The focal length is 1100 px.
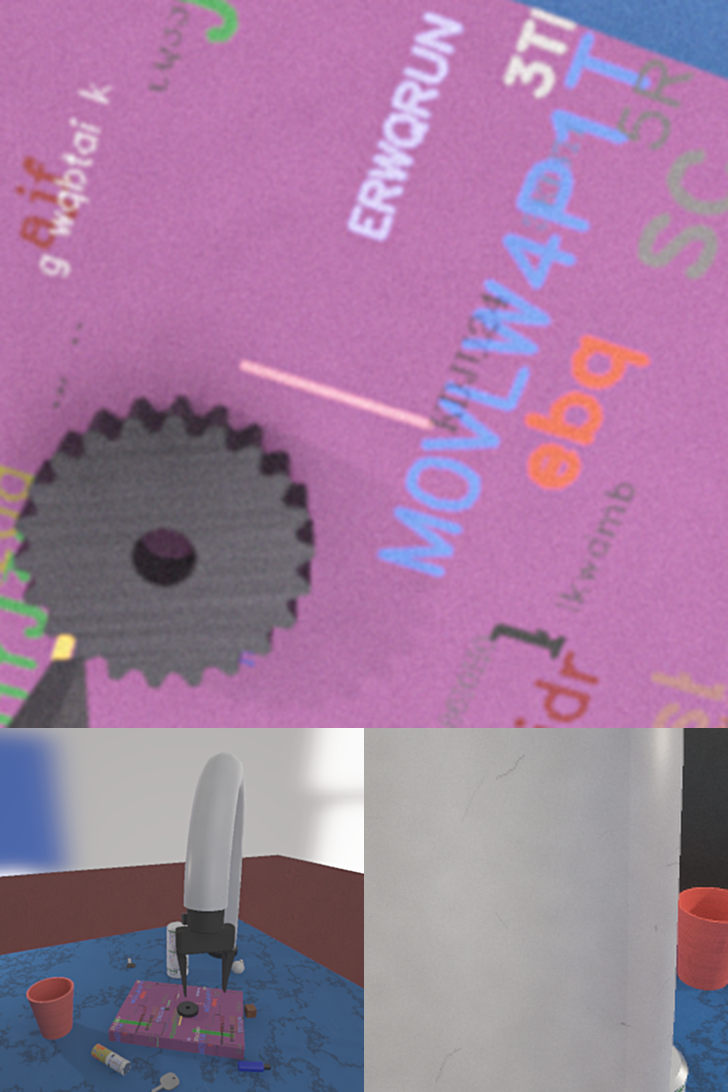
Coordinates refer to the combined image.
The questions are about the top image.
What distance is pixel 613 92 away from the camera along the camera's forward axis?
0.15m

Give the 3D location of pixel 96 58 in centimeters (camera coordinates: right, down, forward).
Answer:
(-3.5, -4.0, 14.3)

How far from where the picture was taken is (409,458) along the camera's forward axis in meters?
0.16

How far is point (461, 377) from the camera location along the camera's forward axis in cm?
16.0

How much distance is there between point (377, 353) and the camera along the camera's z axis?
0.519 ft

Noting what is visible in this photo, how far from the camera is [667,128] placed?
0.15 meters

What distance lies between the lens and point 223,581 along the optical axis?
15.8 centimetres

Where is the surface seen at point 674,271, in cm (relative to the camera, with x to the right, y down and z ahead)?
(4.4, -1.3, 15.7)

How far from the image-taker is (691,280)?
6.20 inches

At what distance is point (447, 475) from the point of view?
16.5 centimetres

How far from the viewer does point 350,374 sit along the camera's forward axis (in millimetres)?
159
